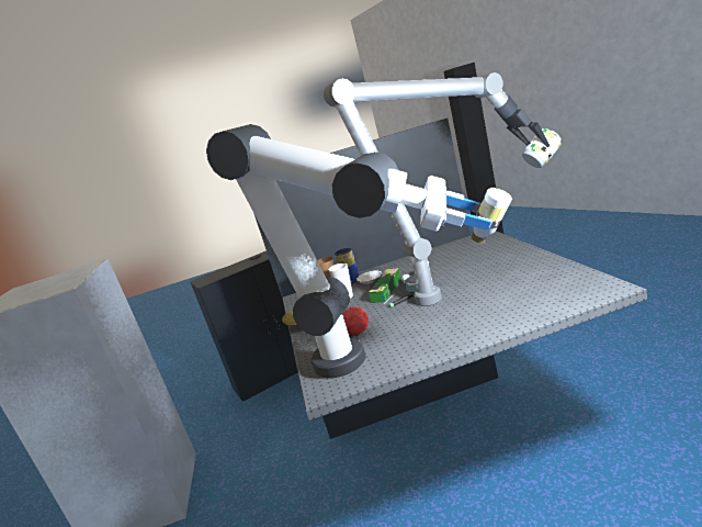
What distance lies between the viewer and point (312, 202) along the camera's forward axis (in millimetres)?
1959

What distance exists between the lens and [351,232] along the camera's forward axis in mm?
2028

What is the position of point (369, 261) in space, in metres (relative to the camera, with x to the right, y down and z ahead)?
(0.080, -0.007, 2.080)

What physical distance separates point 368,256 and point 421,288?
700 mm

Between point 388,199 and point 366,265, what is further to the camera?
point 366,265

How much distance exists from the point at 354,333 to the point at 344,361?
0.579 feet

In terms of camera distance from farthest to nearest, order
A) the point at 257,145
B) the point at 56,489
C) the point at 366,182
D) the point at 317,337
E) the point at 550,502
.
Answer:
the point at 56,489 > the point at 550,502 > the point at 317,337 > the point at 257,145 > the point at 366,182

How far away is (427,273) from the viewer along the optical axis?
1.378 m

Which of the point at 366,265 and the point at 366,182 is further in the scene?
the point at 366,265

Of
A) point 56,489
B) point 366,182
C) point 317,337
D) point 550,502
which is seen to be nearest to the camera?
point 366,182

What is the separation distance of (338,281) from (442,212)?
1.283 feet

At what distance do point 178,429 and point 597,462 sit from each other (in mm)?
1841

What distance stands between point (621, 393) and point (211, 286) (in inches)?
81.67

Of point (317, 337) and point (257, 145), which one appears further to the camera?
point (317, 337)

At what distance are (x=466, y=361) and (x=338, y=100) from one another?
2.320ft

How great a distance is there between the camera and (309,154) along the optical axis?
3.166 feet

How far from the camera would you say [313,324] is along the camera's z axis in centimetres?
112.4

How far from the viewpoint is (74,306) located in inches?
67.04

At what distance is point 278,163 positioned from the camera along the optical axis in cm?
98.5

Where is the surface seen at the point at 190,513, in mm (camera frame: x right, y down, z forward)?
(-708, 1100, 2053)

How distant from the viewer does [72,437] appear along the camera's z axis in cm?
182.9

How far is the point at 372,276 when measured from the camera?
1734 mm

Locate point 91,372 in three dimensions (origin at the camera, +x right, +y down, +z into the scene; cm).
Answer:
(-99.5, 41.9, 177.9)
